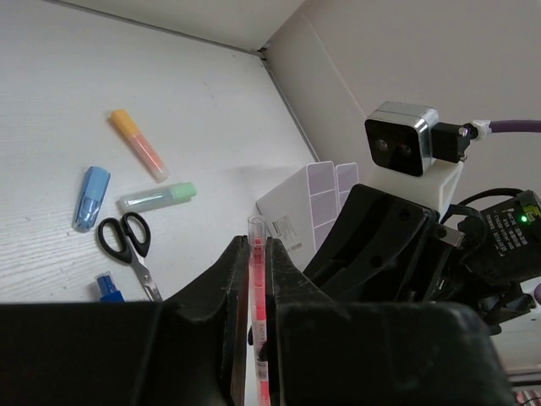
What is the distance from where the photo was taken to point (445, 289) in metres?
0.25

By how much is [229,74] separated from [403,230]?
2.176ft

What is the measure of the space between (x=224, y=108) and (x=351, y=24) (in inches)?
15.58

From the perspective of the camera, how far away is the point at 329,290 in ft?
0.62

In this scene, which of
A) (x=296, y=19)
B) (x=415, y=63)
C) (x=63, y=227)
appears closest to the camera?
(x=63, y=227)

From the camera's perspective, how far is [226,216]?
0.56 m

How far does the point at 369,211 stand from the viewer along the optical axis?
211mm

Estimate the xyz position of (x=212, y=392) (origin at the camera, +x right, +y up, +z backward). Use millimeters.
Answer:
(-12, -37, -65)

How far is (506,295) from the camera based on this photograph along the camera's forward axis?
0.933 feet

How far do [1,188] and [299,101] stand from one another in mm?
737

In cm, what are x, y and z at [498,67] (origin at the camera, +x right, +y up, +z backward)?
(44.8, 28.0, -65.1)

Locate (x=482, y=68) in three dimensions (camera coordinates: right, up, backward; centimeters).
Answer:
(42.6, 28.3, -66.6)

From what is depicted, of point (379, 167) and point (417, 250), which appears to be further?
point (379, 167)

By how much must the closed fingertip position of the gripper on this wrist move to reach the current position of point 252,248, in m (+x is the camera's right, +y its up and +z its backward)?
(-0.002, 0.000, 0.018)

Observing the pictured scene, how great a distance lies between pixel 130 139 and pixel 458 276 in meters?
0.44

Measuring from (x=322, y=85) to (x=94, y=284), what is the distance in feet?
2.40

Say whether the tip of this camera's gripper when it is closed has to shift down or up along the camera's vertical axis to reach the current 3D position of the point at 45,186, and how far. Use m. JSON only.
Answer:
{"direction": "up", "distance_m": 0.041}

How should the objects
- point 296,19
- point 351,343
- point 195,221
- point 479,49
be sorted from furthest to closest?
point 296,19 → point 479,49 → point 195,221 → point 351,343

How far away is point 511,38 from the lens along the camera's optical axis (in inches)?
24.77

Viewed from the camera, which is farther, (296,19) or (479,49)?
(296,19)

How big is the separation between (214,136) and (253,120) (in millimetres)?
144

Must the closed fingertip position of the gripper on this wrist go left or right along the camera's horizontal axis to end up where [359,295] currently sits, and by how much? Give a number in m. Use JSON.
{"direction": "right", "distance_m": 0.058}

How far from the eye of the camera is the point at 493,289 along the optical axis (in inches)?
10.90

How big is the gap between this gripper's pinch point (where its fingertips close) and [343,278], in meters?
0.07

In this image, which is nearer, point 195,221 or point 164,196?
point 164,196

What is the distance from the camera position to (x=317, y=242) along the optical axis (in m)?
0.59

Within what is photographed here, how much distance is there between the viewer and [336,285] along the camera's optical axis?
0.620 ft
